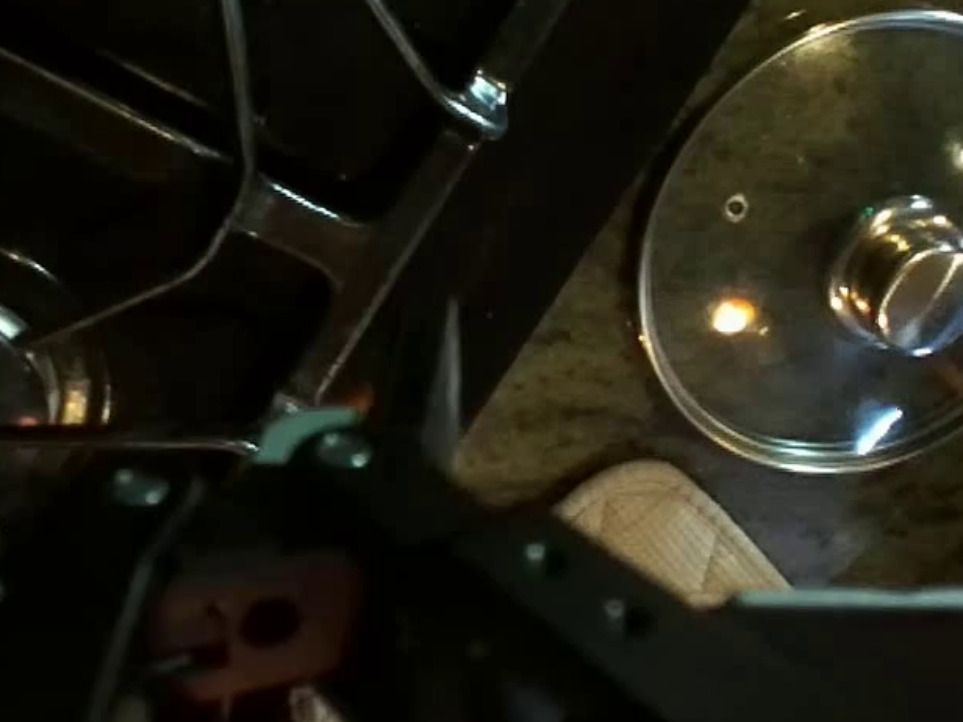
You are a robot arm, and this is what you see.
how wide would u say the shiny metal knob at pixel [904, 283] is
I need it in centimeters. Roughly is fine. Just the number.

5

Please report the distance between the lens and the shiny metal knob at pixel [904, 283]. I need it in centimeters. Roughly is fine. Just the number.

41

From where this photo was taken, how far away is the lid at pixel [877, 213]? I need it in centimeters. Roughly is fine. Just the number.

43

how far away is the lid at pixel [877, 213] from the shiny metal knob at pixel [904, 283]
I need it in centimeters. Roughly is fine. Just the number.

4

